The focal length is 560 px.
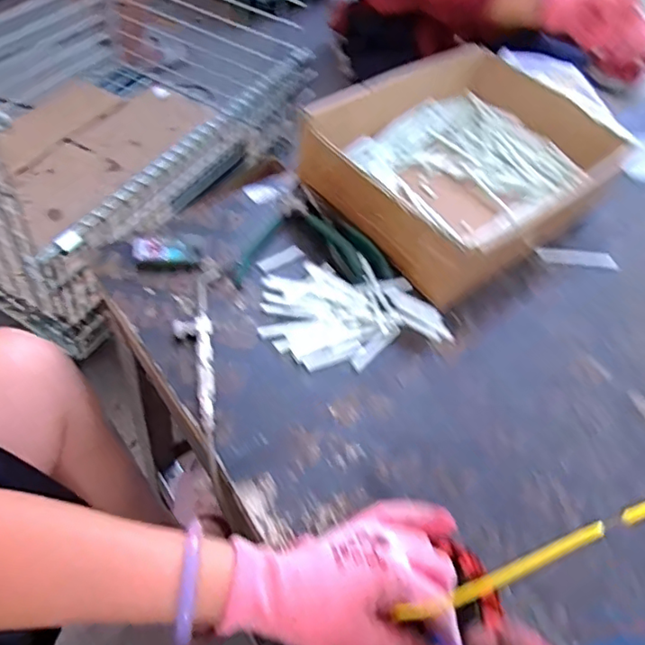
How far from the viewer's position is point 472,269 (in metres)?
0.54

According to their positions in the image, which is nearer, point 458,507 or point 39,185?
point 458,507

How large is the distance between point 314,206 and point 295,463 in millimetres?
286

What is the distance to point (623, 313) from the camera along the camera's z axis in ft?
2.02

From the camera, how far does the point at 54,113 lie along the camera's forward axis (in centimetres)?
136.2

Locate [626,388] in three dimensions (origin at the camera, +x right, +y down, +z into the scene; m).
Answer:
(0.288, 0.060, 0.565)

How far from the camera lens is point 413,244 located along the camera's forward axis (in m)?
0.54

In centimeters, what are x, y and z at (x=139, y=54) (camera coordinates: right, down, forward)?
(-55.3, -81.1, 157.9)

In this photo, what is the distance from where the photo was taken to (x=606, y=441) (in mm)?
526

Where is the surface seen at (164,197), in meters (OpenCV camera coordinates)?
(-0.285, -0.226, 0.968)

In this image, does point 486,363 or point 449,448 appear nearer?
point 449,448

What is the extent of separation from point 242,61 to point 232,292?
1399mm

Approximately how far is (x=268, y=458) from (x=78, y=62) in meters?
1.43

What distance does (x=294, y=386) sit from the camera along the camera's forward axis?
0.49 metres

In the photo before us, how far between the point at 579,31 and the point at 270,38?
1024mm

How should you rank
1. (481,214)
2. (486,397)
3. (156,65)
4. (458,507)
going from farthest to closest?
(156,65) → (481,214) → (486,397) → (458,507)

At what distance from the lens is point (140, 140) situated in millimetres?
1390

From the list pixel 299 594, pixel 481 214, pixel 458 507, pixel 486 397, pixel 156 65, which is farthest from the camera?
pixel 156 65

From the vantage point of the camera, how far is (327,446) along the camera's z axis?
1.539ft

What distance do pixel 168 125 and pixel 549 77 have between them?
3.333 feet

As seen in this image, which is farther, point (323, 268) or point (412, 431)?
point (323, 268)

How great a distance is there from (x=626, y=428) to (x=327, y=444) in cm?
27.9

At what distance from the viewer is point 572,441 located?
1.695 ft
